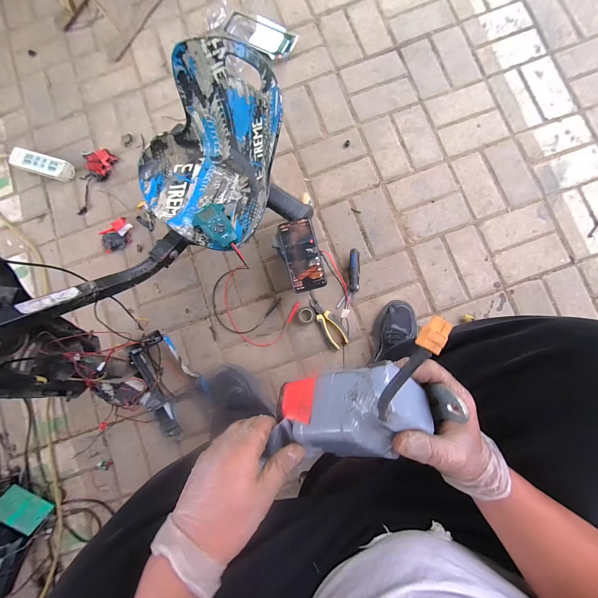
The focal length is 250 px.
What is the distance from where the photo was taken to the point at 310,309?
0.70 meters

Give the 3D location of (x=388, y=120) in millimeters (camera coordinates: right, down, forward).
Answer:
(269, -535, 752)

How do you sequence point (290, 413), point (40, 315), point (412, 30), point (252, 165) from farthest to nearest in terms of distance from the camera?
point (412, 30) > point (252, 165) > point (40, 315) > point (290, 413)

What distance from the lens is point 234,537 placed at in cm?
19.0

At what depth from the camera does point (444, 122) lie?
74.3 cm

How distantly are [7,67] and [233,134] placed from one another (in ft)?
3.26

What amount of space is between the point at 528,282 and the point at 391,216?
0.41m

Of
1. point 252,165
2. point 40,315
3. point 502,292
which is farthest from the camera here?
point 502,292

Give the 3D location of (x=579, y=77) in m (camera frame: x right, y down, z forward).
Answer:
(0.814, -0.643, 0.729)

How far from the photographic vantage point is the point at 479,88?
743 millimetres

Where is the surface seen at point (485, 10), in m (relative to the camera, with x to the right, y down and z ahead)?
(0.567, -0.875, 0.763)

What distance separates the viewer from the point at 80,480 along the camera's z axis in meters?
0.70

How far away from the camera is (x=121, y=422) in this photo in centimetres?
69.5

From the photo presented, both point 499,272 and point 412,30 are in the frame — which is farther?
point 412,30

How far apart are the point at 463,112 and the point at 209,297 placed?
3.033 feet

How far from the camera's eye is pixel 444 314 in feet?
2.28

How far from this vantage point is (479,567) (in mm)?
261

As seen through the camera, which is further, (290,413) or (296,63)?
(296,63)

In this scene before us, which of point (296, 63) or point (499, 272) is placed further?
point (296, 63)

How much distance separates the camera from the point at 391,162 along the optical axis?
740 millimetres

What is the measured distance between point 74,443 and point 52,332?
1.398ft

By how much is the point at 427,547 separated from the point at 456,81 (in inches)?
42.71

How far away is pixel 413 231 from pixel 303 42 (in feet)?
2.29
